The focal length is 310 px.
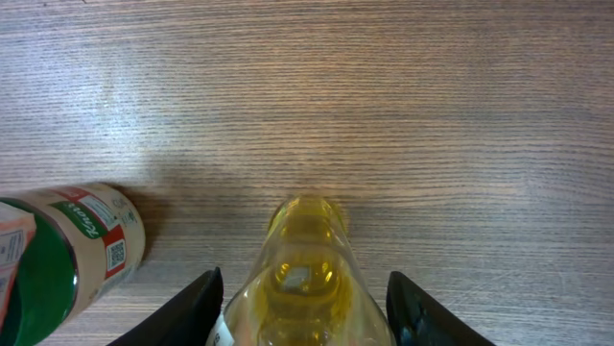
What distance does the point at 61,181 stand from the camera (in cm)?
19.2

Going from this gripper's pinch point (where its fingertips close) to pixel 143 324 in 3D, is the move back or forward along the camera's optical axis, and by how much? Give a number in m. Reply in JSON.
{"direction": "back", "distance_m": 0.032}

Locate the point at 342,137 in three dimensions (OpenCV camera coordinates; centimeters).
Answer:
(2.3, -2.0, 18.5)

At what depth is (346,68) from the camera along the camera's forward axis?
0.598 feet

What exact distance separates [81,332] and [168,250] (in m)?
0.081

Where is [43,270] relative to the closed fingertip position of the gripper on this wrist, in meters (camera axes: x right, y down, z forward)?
(-0.100, 0.003, 0.023)

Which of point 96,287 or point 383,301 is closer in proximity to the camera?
point 96,287

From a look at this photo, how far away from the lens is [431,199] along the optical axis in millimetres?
186

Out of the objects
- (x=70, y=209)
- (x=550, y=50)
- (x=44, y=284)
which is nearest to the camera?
(x=44, y=284)

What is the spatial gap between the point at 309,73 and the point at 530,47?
128 mm

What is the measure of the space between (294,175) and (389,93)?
2.92 inches

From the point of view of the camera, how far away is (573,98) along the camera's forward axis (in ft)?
0.589

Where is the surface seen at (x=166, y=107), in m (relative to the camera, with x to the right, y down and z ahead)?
(-0.083, -0.039, 0.187)

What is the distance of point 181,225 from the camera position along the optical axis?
19.2 cm

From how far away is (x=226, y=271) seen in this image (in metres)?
0.193

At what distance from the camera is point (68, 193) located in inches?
6.05

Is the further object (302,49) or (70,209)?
(302,49)

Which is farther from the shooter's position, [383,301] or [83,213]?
[383,301]

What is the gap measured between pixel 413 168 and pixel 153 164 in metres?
0.158

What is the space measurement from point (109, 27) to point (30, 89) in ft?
0.207

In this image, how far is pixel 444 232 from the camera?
18.8 centimetres

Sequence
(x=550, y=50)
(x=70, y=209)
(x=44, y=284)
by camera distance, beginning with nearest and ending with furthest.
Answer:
(x=44, y=284) → (x=70, y=209) → (x=550, y=50)

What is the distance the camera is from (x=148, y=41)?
0.605ft

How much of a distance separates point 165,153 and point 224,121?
42 mm

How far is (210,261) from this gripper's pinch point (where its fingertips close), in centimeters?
11.6

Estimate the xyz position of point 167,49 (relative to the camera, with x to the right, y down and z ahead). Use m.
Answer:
(-0.081, -0.073, 0.184)

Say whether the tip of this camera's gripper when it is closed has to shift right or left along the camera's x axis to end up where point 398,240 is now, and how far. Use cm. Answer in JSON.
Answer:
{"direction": "right", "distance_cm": 5.8}
